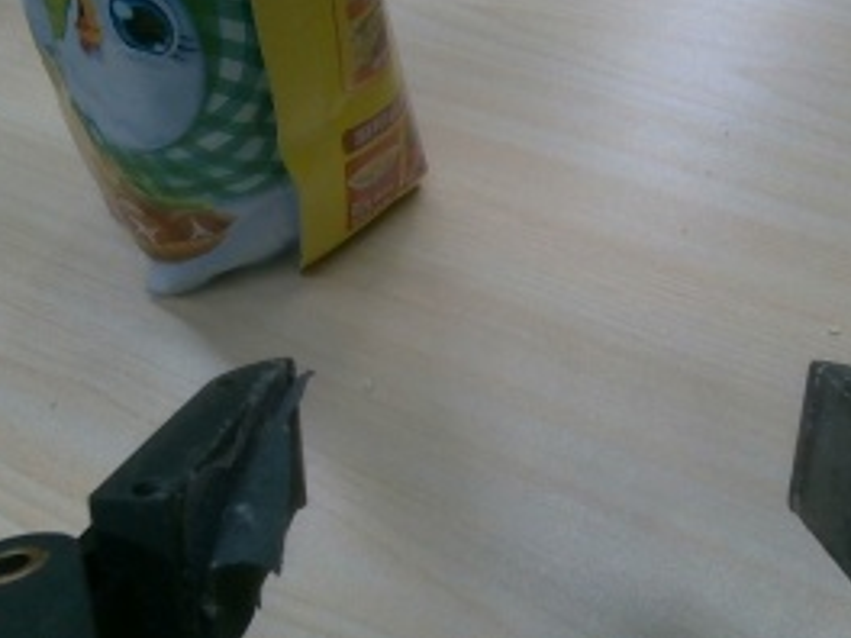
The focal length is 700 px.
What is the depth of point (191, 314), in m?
0.175
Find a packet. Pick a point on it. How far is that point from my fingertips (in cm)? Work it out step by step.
Where the fingertips would meet: pixel (537, 405), depth: about 11.2 cm
Packet: pixel (224, 69), depth: about 11.6 cm
Forward = object depth - fingertip depth = 11.6 - 11.2 = 0.4 cm
Right of the fingertips: about -5.2 cm
Down from the fingertips: about -5.5 cm
Distance = sqrt(forward^2 + right^2 + down^2) = sqrt(0.4^2 + (-5.2)^2 + (-5.5)^2) = 7.6 cm
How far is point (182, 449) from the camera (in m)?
0.072
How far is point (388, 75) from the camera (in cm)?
14.4
